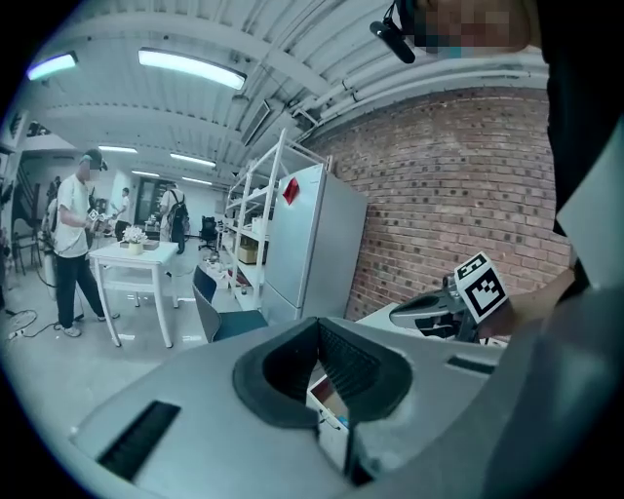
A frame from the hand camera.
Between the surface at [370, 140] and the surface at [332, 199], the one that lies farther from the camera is the surface at [370, 140].
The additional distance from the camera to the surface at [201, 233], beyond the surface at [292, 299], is 3.059 m.
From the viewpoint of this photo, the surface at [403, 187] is 0.947 m away.
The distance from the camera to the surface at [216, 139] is 2.381 m.
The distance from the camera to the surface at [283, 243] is 0.974 m.
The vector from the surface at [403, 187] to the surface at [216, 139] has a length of 3.585 m.
